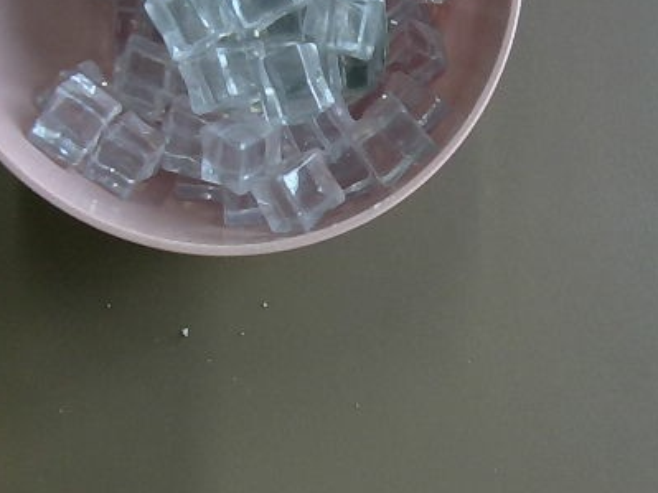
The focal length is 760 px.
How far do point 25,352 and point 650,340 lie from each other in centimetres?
28.3

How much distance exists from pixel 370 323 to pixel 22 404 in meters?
0.158

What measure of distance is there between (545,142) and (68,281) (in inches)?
8.84

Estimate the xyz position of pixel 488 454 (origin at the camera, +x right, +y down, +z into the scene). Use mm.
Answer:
(73, 95, 342)

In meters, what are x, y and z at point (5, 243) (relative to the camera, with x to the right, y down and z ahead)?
(-0.143, -0.001, 0.348)

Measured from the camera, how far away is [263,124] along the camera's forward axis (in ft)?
0.880

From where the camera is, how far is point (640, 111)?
1.144ft

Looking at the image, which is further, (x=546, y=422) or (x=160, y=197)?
(x=546, y=422)

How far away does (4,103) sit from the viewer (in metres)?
0.275

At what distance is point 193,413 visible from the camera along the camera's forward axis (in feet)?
1.127

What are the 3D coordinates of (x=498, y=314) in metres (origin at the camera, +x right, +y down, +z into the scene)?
(0.078, 0.031, 0.345)

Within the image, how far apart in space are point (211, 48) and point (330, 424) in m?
0.172

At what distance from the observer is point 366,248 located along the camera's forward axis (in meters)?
0.346

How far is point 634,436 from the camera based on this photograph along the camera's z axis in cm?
34.2

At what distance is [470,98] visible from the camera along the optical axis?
0.262 m

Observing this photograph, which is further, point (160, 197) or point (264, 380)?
point (264, 380)

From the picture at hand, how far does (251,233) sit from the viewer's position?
0.284 metres

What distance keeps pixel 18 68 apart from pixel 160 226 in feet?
0.273

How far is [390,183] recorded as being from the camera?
0.874 feet

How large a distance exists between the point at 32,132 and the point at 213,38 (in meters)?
0.073

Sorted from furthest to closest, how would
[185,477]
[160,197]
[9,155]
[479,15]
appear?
[185,477] → [160,197] → [479,15] → [9,155]

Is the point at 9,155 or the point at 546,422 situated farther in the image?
the point at 546,422

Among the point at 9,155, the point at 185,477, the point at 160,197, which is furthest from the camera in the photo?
the point at 185,477
